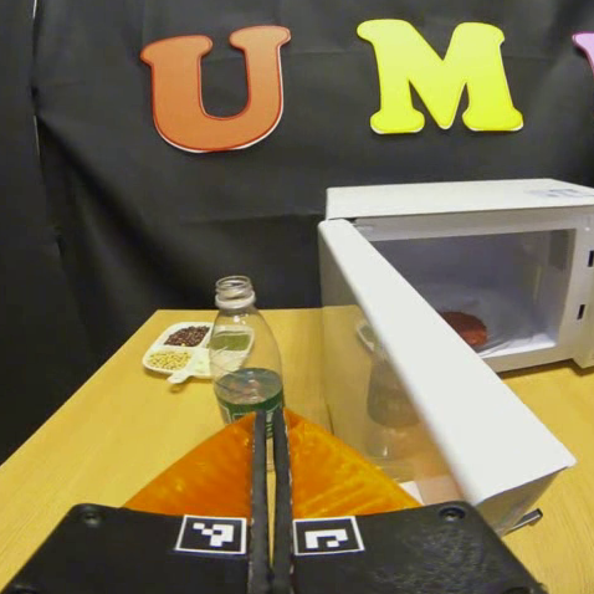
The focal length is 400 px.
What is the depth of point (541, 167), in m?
0.714
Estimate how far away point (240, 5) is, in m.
0.702
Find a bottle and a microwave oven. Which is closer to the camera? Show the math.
Bottle: at (242, 348), depth ≈ 29.2 cm
Microwave oven: at (513, 255), depth ≈ 51.7 cm
Comparison: 29.2 < 51.7
Closer to the camera: bottle
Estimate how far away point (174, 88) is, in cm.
73.1
